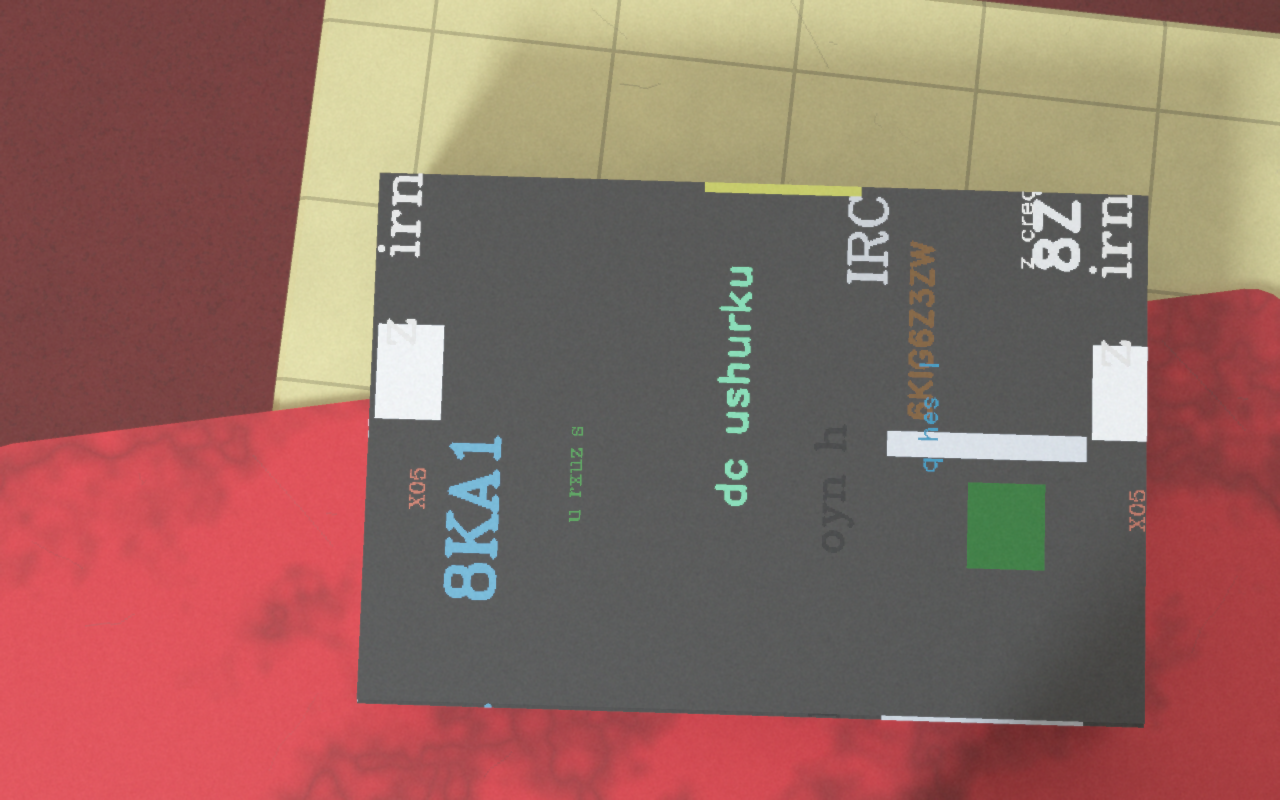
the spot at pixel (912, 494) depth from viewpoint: 507 millimeters
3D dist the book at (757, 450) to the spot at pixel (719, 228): 54 millimeters
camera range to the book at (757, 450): 508 millimeters
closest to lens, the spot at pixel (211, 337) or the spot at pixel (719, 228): the spot at pixel (719, 228)
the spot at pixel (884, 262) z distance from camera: 512 millimeters
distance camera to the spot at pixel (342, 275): 548 millimeters
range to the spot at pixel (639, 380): 510 millimeters
